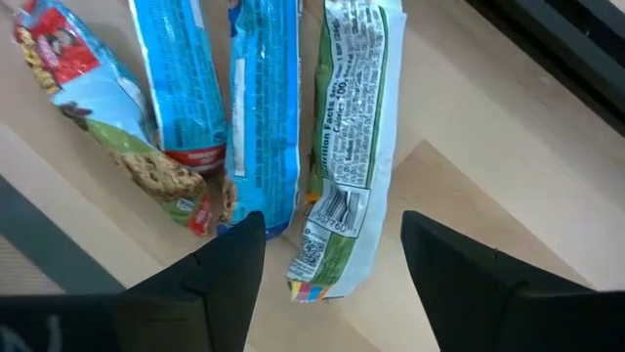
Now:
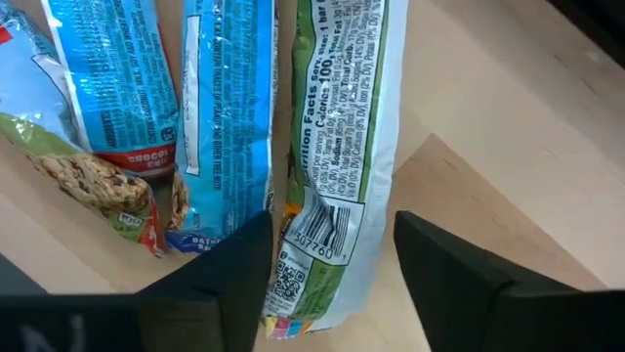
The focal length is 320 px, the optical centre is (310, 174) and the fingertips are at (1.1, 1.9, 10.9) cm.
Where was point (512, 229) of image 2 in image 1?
[488, 215]
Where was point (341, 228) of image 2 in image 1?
[352, 208]
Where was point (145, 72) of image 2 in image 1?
[204, 90]
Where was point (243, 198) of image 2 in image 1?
[278, 195]
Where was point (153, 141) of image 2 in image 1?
[208, 142]
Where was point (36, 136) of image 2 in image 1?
[121, 138]
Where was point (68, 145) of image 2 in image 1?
[146, 144]
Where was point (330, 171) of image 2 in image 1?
[344, 165]
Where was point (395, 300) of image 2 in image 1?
[394, 274]
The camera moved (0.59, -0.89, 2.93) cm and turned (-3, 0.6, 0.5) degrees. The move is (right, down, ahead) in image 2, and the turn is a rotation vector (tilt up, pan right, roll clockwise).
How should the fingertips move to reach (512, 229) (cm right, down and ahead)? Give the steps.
In image 1: (488, 215)
Lens distortion: small
Corrected for the turn = (488, 215) rotated by (3, -0.6, -0.5) degrees = (483, 196)
Disparity in y = 196 - 229 = -33 px
Pixels from centre = 196 - 174 = 22 px
Depth = (focal length * move down - pixels from centre * move ahead) / disparity = (320 * (-0.89) - 22 * 2.93) / (-33) = (-284.8 - 64.46) / (-33) = -349.26 / (-33) = 10.6 cm
Right of the camera = (x - centre x) * depth / focal length = (512 - 310) * 10.6 / 320 = 6.7 cm
Down from the camera = (y - centre y) * depth / focal length = (229 - 174) * 10.6 / 320 = 1.8 cm
Offset = (right, down, depth) - fingertips = (6.7, 1.8, 10.6) - (1.1, 1.9, 10.9) = (5.6, -0.1, -0.3) cm
Between the fingers? no
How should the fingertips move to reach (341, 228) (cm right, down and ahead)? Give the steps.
In image 1: (352, 208)
Lens distortion: small
Corrected for the turn = (352, 208) rotated by (3, -0.6, -0.5) degrees = (349, 191)
Disparity in y = 191 - 228 = -37 px
Pixels from centre = 191 - 174 = 17 px
Depth = (focal length * move down - pixels from centre * move ahead) / disparity = (320 * (-0.89) - 17 * 2.93) / (-37) = (-284.8 - 49.81) / (-37) = -334.61 / (-37) = 9.0 cm
Right of the camera = (x - centre x) * depth / focal length = (341 - 310) * 9.0 / 320 = 0.9 cm
Down from the camera = (y - centre y) * depth / focal length = (228 - 174) * 9.0 / 320 = 1.5 cm
Offset = (right, down, depth) - fingertips = (0.9, 1.5, 9.0) - (1.1, 1.9, 10.9) = (-0.2, -0.4, -1.9) cm
Between the fingers? yes
